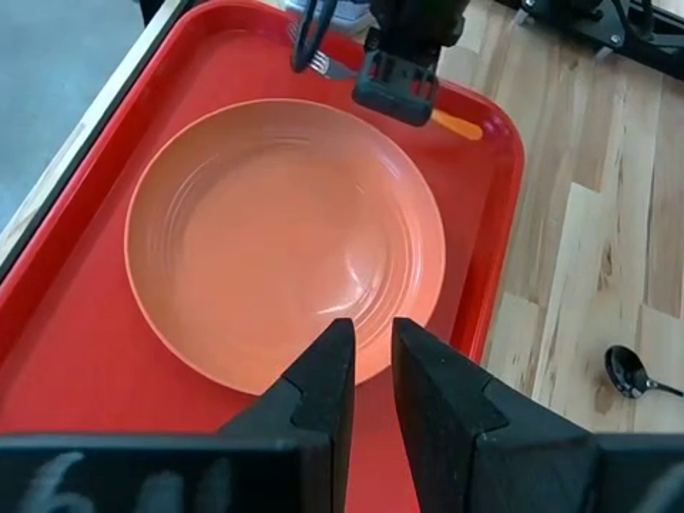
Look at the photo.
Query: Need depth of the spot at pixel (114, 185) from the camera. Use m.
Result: 0.386 m
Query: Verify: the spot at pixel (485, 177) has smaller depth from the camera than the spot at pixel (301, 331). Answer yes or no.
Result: no
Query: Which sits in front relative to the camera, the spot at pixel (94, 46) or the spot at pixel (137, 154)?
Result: the spot at pixel (137, 154)
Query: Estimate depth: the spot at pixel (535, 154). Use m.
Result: 0.489 m
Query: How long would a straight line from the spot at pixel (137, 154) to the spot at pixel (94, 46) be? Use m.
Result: 1.294 m
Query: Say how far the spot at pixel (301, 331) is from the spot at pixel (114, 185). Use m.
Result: 0.200 m
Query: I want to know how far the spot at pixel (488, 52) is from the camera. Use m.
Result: 0.528 m
